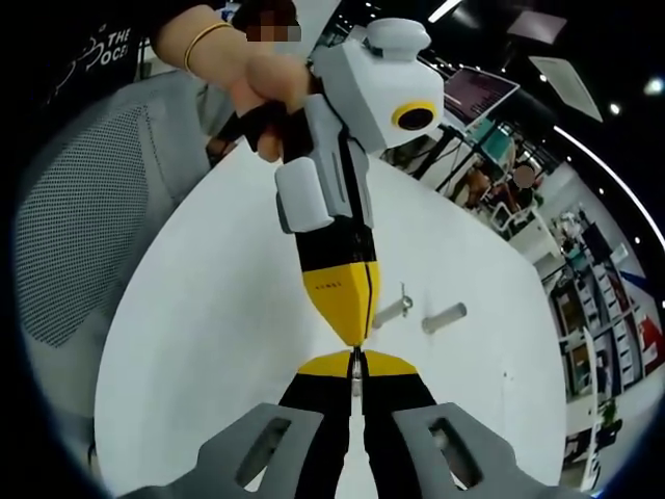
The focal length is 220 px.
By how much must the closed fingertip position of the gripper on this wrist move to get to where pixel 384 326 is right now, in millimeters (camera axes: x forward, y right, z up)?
(129, 42, -27)

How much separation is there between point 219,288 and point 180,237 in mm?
82

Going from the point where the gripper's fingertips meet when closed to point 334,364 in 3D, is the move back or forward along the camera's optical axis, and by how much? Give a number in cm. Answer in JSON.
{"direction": "back", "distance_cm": 3.1}

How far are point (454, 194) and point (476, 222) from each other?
5.726 ft

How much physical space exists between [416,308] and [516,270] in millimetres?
557

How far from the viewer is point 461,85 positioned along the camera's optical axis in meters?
0.504

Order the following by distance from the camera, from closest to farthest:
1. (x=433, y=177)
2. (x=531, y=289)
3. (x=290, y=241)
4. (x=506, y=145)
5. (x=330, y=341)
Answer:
(x=330, y=341) < (x=290, y=241) < (x=531, y=289) < (x=506, y=145) < (x=433, y=177)

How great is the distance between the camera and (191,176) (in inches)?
9.71

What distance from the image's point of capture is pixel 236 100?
114 millimetres

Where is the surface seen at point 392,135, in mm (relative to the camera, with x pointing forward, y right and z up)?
(129, 30, 78)

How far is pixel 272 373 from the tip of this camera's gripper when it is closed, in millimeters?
98

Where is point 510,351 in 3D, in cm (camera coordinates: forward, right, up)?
(33.9, 34.9, -20.9)

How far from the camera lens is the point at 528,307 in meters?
0.493

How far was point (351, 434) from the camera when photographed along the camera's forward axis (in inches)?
6.40

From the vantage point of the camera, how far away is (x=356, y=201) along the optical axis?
13.6cm

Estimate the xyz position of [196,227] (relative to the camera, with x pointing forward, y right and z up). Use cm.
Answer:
(21.5, -17.6, 3.1)

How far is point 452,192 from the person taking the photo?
2.098 meters

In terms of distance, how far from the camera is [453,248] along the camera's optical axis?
1.422 feet

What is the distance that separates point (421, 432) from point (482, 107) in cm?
67.5

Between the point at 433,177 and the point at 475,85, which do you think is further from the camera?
the point at 433,177

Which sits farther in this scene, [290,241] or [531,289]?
[531,289]

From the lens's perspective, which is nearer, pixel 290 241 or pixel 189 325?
pixel 189 325

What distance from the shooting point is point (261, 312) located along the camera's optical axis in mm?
201

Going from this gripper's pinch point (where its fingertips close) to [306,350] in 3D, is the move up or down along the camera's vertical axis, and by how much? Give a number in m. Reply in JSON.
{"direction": "down", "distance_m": 0.033}

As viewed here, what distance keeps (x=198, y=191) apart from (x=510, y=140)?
1884mm

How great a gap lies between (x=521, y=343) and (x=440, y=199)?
439 mm

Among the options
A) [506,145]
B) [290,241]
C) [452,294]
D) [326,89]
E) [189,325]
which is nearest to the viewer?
[326,89]
